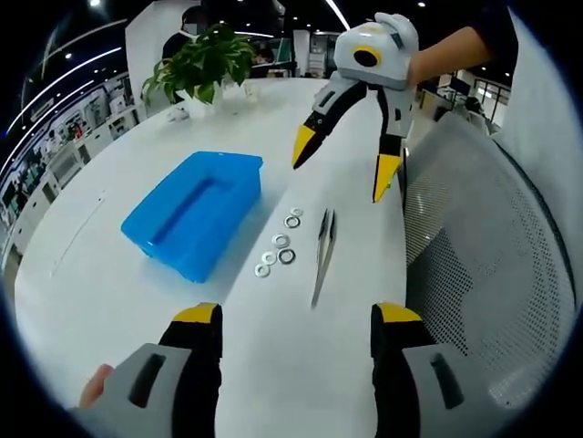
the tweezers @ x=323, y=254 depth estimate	200 millimeters
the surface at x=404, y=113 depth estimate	149 millimeters
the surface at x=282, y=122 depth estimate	470 millimeters
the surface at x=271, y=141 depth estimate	384 millimeters
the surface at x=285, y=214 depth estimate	238 millimeters
